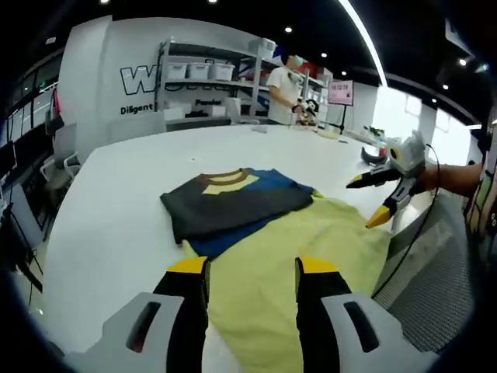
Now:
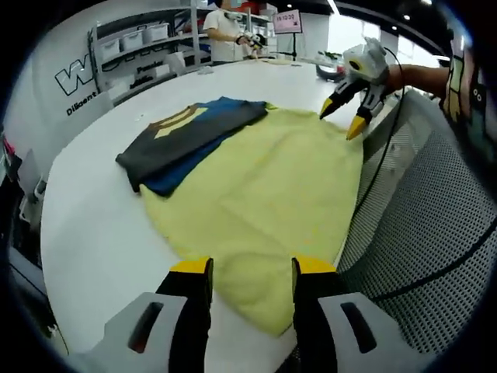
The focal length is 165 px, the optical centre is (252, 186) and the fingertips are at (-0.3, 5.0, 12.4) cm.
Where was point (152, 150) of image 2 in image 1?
[200, 206]
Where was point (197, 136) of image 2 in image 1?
[246, 209]
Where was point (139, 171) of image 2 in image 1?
[185, 226]
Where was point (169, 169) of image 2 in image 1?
[215, 235]
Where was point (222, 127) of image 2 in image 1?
[270, 207]
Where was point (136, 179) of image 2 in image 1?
[181, 234]
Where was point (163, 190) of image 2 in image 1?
[206, 255]
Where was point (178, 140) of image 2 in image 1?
[227, 207]
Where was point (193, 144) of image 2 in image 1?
[241, 219]
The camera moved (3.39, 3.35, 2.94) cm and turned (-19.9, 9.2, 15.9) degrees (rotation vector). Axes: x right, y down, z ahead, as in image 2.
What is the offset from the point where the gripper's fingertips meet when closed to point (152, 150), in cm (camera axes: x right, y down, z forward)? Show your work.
Match in image 1: (200, 206)
Lens distortion: too large to triangulate
Estimated depth ~ 25.0 cm
Right of the camera ~ -17.7 cm
Down from the camera ~ -6.4 cm
Offset = (right, down, depth) - fingertips = (-17.7, -6.4, 25.0) - (-0.3, 5.0, 12.4) = (-17.4, -11.4, 12.6) cm
Between the fingers? no
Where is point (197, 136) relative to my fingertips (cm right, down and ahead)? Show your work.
Match in image 1: (246, 209)
Lens distortion: too large to triangulate
Estimated depth ~ 27.1 cm
Right of the camera ~ -9.6 cm
Down from the camera ~ -8.8 cm
Offset = (right, down, depth) - fingertips = (-9.6, -8.8, 27.1) - (-0.3, 5.0, 12.4) = (-9.3, -13.8, 14.7) cm
Between the fingers? no
